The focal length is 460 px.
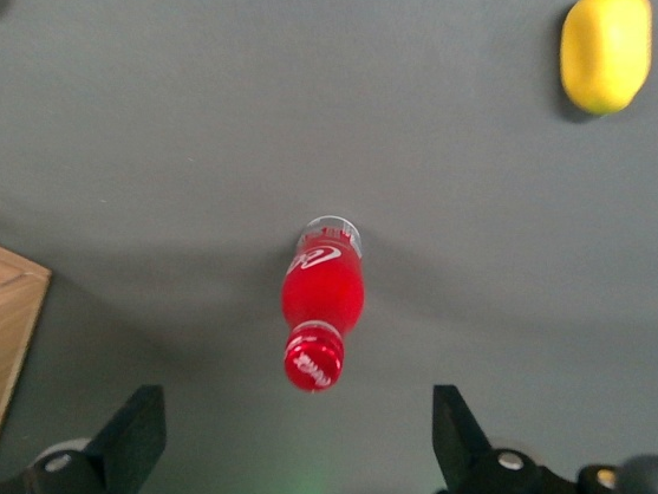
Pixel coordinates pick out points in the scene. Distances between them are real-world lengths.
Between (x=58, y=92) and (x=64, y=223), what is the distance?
0.110 m

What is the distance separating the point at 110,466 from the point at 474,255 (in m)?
0.334

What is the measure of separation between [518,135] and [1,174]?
0.428m

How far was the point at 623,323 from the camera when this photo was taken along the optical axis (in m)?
0.403

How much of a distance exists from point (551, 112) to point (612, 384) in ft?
0.845

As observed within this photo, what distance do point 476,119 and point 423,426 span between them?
286 millimetres

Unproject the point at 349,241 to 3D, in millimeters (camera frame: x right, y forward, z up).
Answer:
(15, 335, 4)

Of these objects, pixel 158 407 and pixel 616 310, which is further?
pixel 616 310

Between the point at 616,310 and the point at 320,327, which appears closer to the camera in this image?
the point at 320,327

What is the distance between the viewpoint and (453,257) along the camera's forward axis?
0.389 metres

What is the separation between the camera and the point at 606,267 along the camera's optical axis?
388 mm

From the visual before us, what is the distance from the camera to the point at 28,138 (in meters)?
0.369

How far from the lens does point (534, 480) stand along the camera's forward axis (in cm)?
9.1

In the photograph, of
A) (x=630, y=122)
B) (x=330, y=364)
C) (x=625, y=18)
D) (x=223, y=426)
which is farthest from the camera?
(x=223, y=426)

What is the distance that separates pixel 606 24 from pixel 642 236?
180mm

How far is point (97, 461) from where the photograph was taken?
10.5cm

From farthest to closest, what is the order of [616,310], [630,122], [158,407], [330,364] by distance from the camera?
[616,310] → [630,122] → [330,364] → [158,407]

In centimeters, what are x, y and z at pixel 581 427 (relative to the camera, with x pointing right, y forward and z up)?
(24.1, 43.7, -17.2)

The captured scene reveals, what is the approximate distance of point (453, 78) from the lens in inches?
13.62

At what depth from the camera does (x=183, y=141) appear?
0.366 metres

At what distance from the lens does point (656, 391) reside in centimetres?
42.3

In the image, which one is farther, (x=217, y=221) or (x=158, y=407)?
(x=217, y=221)

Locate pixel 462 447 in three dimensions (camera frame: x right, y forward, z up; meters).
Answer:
(0.031, 0.107, -0.047)
